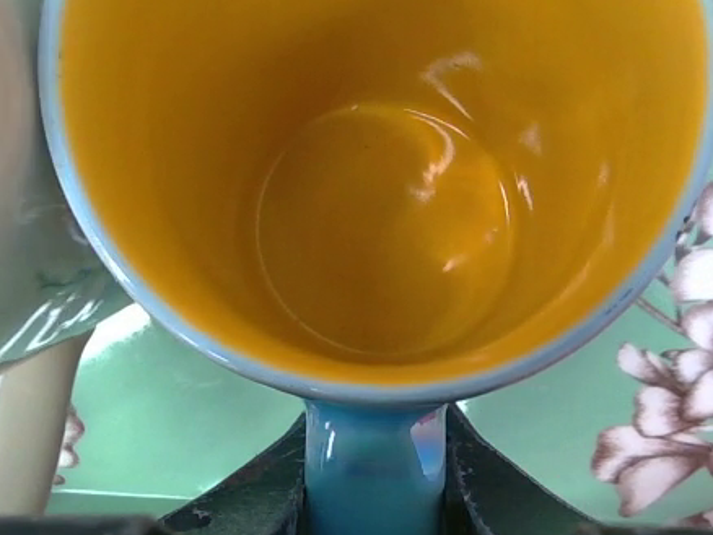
**Question:** Pixel (183,465) vs pixel (147,155): is the first one nearer the camera?
**Answer:** Nope

**Question:** pixel (101,469) further than 40 cm from cam
**Answer:** Nope

**Question:** Where along the depth axis is pixel (500,12), counting from the camera in cm? Use a full sentence.
**Answer:** The depth of pixel (500,12) is 11.4 cm.

**Question:** In three-dimensional space, how far apart are pixel (264,474) and pixel (101,469) in cm? Use a full sentence.
**Answer:** The estimated distance from pixel (101,469) to pixel (264,474) is 14.9 cm.

